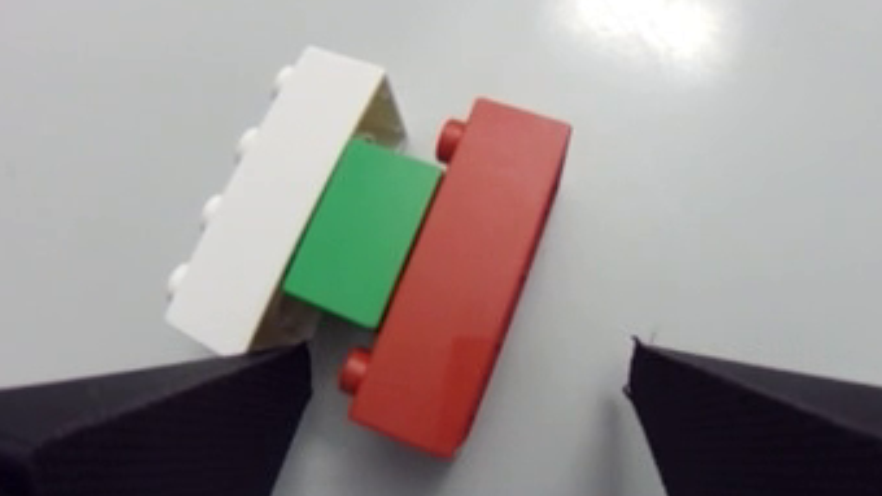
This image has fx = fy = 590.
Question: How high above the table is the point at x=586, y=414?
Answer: 0.0 cm

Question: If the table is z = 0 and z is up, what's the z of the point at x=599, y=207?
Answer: 0.0 cm

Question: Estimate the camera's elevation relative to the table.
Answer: 13.0 cm

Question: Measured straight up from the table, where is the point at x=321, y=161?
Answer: 3.1 cm

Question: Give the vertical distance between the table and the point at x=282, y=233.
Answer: 3.1 cm

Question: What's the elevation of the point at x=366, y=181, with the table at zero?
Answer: 3.2 cm

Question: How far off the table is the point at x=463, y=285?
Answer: 3.2 cm

